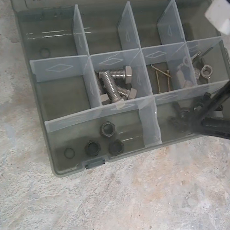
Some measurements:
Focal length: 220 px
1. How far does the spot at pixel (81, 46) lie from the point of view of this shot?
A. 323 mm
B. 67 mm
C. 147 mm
A
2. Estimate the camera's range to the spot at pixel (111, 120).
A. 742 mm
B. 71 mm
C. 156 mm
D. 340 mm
D
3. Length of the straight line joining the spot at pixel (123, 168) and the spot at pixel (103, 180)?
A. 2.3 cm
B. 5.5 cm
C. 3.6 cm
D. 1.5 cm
C
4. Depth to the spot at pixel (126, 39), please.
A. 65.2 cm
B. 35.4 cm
B
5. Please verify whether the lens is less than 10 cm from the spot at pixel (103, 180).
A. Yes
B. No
B
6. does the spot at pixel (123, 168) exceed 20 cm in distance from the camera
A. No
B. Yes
B
